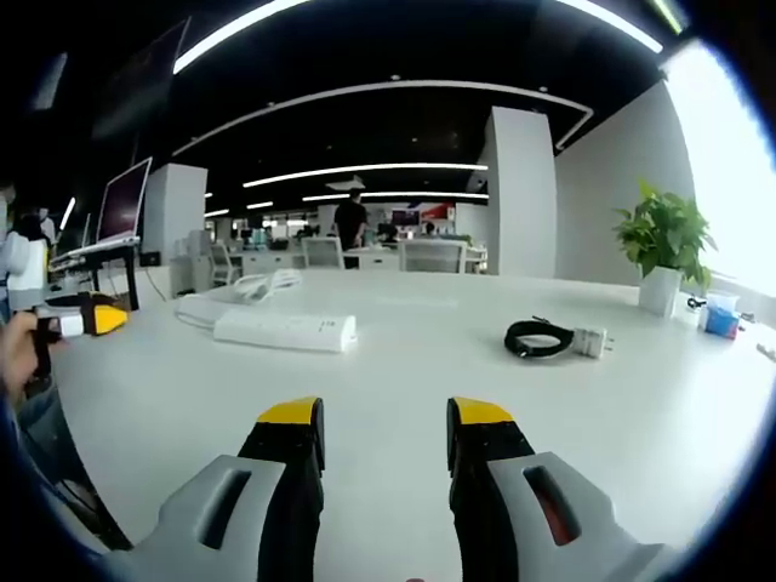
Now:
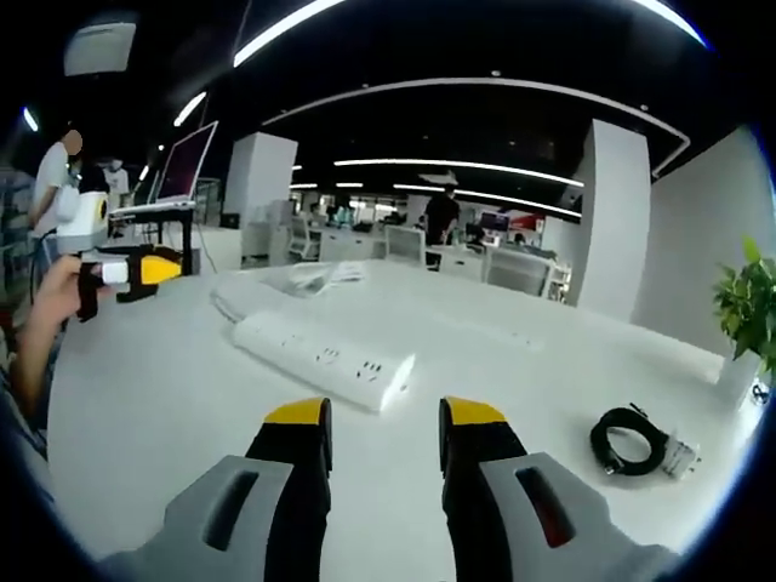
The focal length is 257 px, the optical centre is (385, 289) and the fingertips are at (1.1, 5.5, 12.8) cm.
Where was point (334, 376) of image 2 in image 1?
[301, 336]
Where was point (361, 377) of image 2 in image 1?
[322, 331]
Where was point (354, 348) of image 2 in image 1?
[312, 317]
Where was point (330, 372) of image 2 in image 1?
[298, 334]
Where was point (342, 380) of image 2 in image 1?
[308, 337]
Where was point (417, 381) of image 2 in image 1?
[363, 335]
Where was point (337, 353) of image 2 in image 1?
[300, 321]
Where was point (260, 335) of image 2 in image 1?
[236, 324]
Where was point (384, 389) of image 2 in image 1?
[341, 335]
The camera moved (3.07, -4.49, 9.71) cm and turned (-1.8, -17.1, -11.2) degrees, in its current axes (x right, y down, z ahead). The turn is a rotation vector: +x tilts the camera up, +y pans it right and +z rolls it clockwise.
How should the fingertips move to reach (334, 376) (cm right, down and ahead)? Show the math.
In image 1: (301, 336)
Lens distortion: small
Corrected for the turn = (301, 336) rotated by (1.8, 17.1, 11.2) degrees = (374, 316)
Shift in y = 316 − 376 = -60 px
Pixels from centre = 316 − 289 = 27 px
Depth = (focal length × move down − pixels from centre × move ahead) / shift = (257 × (-4.49) − 27 × 9.71) / (-60) = (-1153.93 − 262.17) / (-60) = -1416.1 / (-60) = 23.6 cm
Right of the camera ≈ -5.0 cm
Down from the camera ≈ 8.4 cm
Offset = (right, down, depth) − fingertips = (-5.0, 8.4, 23.6) − (1.1, 5.5, 12.8) = (-6.1, 2.9, 10.8) cm
If I closed now, would that point be between the fingertips? no
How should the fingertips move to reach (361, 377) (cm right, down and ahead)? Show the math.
In image 1: (322, 331)
Lens distortion: small
Corrected for the turn = (322, 331) rotated by (1.8, 17.1, 11.2) degrees = (394, 316)
Shift in y = 316 − 377 = -61 px
Pixels from centre = 316 − 289 = 27 px
Depth = (focal length × move down − pixels from centre × move ahead) / shift = (257 × (-4.49) − 27 × 9.71) / (-61) = (-1153.93 − 262.17) / (-61) = -1416.1 / (-61) = 23.2 cm
Right of the camera ≈ -2.2 cm
Down from the camera ≈ 8.3 cm
Offset = (right, down, depth) − fingertips = (-2.2, 8.3, 23.2) − (1.1, 5.5, 12.8) = (-3.3, 2.8, 10.4) cm
If I closed now, would that point be between the fingertips? no
